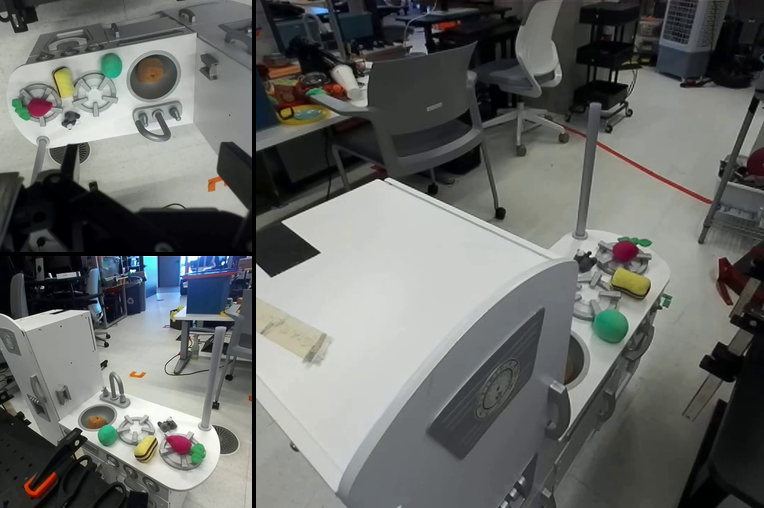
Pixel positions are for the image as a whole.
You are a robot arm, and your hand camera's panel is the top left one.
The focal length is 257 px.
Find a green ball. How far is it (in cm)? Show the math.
Location: (111, 65)
Edges: (111, 52), (111, 78)
Apparent span = 78 - 52 = 26 px
Real span ≈ 7.0 cm
Depth = focal length × real span / apparent span = 257 × 7.0 / 26 = 69.2 cm
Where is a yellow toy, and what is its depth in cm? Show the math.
Location: (64, 83)
Edges: (60, 68), (67, 97)
Apparent span = √((67 - 60)² + (97 - 68)²) = 30 px
Real span ≈ 8.6 cm
Depth = focal length × real span / apparent span = 257 × 8.6 / 30 = 73.7 cm
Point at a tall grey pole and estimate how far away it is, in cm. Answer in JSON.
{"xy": [40, 158], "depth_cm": 81.2}
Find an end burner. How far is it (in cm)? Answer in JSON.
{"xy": [47, 93], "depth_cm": 77.4}
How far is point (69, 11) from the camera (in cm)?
108.9
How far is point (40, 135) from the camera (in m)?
0.867
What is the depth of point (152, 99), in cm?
82.6
